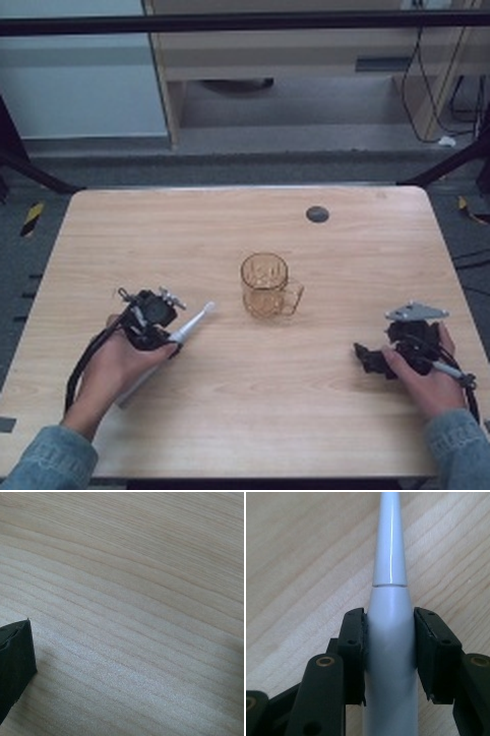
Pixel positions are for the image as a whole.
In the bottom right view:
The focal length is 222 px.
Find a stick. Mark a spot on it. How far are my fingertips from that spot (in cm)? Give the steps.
Where the fingertips would meet: at (384, 628), depth ≈ 11.4 cm
Stick: at (389, 568), depth ≈ 8.9 cm
Ahead = object depth - fingertip depth = 8.9 - 11.4 = -2.5 cm
Right of the fingertips ≈ 0.0 cm
Down from the fingertips ≈ -2.6 cm
Distance = √(ahead² + right² + down²) = √((-2.5)² + 0.0² + (-2.6)²) = 3.6 cm
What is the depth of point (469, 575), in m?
0.121
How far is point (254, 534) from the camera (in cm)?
12.6
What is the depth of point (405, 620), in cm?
9.0
